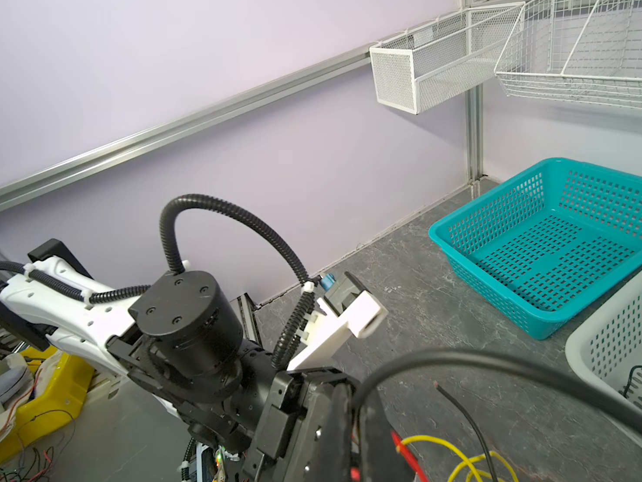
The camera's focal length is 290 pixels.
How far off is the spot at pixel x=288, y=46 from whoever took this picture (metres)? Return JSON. {"value_m": 0.553}
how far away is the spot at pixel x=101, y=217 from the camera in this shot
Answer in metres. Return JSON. {"value_m": 0.570}
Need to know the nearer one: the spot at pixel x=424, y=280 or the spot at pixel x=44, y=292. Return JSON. {"value": "spot at pixel x=44, y=292"}
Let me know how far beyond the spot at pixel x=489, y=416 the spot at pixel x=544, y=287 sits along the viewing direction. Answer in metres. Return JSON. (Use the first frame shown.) {"value_m": 0.097}
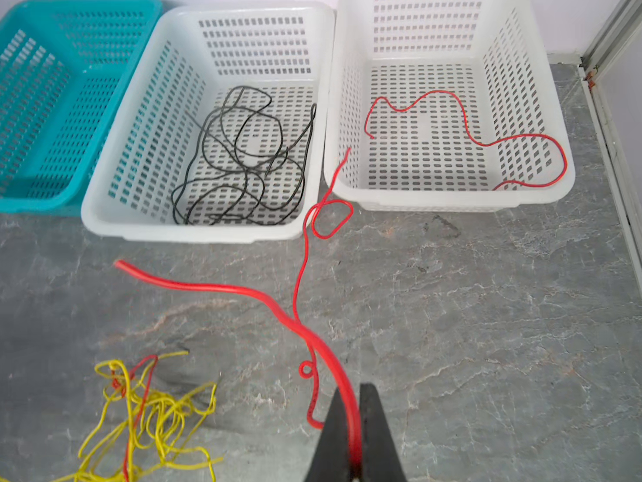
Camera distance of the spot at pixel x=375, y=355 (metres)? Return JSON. {"value_m": 0.347}
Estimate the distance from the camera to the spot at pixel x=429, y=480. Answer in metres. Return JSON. {"value_m": 0.298}
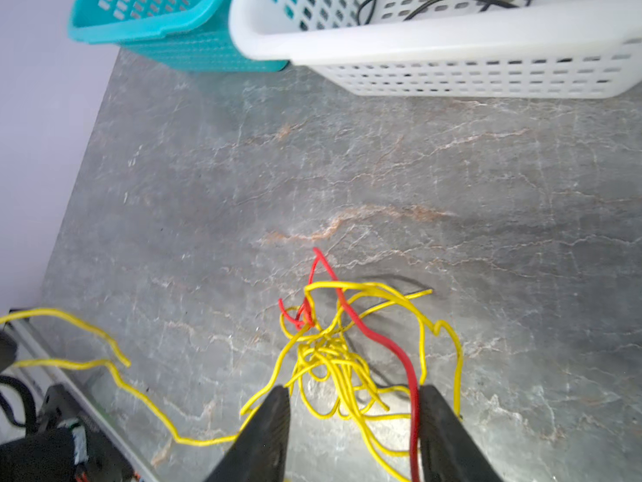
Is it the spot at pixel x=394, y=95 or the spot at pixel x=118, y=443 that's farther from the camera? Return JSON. {"value": "spot at pixel x=118, y=443"}
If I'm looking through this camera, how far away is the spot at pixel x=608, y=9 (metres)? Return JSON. {"value_m": 0.083}
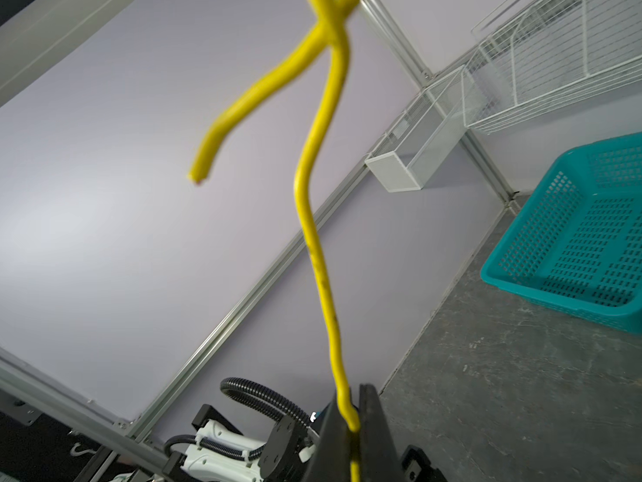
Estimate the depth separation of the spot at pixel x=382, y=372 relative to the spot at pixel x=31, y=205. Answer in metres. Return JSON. {"value_m": 0.179}
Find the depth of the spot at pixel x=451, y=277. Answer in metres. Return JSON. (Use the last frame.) {"value_m": 0.814}
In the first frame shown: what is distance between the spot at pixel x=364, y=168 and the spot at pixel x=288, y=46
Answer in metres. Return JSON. {"value_m": 0.286}
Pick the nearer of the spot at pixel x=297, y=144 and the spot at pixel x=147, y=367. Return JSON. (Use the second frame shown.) {"value": "spot at pixel x=147, y=367"}
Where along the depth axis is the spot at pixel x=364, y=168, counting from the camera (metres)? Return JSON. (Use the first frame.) {"value_m": 0.706}
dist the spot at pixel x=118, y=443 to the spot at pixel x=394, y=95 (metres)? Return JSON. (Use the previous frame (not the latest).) {"value_m": 0.442}
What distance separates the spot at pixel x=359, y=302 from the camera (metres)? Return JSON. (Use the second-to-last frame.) {"value_m": 0.227}
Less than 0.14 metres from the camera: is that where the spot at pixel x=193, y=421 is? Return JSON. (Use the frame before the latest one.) {"value": false}
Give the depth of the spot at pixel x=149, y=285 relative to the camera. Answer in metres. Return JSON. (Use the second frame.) {"value_m": 0.429}
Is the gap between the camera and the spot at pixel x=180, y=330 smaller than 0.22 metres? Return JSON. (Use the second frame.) {"value": false}
